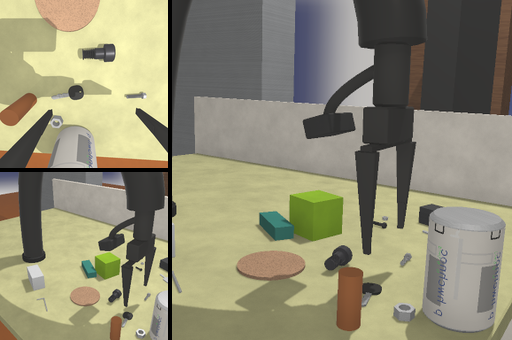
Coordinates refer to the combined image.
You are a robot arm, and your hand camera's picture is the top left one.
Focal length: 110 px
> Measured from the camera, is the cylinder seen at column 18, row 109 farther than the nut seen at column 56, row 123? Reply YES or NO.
NO
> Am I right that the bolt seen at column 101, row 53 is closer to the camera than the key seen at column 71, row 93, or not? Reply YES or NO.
YES
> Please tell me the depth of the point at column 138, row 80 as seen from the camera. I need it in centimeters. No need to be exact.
It's roughly 18 cm from the lens.
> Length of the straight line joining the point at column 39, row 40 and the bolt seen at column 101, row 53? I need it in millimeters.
Roughly 94 mm in a straight line.
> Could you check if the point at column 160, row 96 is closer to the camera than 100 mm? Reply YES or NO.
NO
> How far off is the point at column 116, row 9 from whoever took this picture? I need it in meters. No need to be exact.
I'd say 0.15 m.
